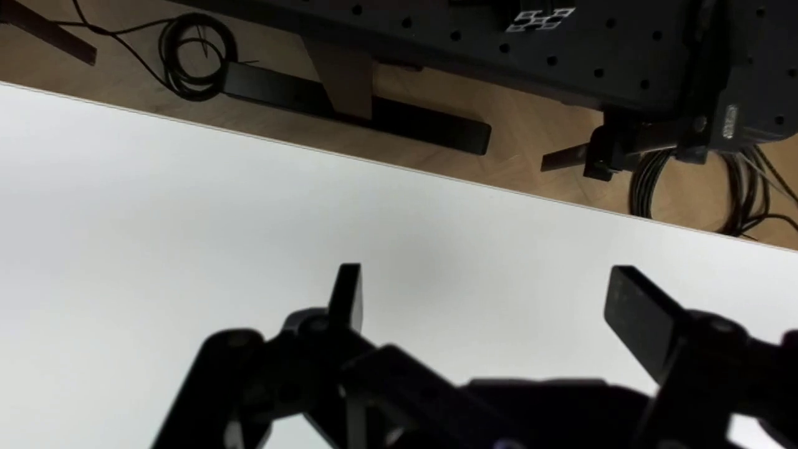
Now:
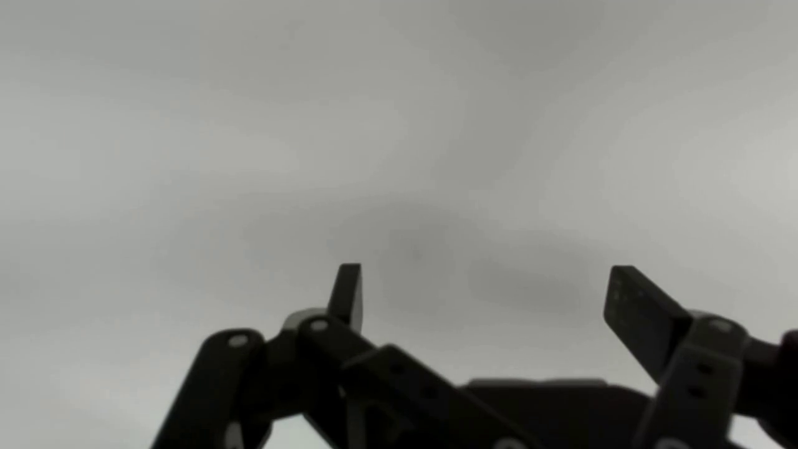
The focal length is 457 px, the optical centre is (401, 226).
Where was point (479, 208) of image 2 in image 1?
hidden
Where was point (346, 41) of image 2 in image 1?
[238, 274]
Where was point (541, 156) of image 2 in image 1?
hidden
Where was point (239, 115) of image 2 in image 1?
[155, 315]
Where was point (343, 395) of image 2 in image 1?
on the gripper
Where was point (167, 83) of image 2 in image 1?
[101, 291]
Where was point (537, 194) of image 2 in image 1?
hidden
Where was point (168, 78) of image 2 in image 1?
[103, 288]
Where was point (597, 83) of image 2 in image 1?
[394, 309]
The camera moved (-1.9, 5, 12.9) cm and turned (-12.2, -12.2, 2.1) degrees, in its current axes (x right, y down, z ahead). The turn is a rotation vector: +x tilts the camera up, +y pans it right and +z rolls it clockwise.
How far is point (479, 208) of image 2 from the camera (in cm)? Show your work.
Match in image 1: hidden, so can't triangulate
Estimated depth: about 22.3 cm
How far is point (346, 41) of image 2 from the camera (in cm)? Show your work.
Match in image 1: (238, 274)
Lens distortion: small
Corrected for the turn = (238, 274) rotated by (12.2, 12.2, -2.1) degrees = (342, 180)
Shift in y = 180 - 41 = 139 px
Pixels from centre = 180 - 226 = -46 px
Depth = (focal length * move down - pixels from centre * move ahead) / shift = (457 * 5 - (-46) * 12.9) / 139 = (2285 - (-593.4)) / 139 = 2878.4 / 139 = 20.7 cm
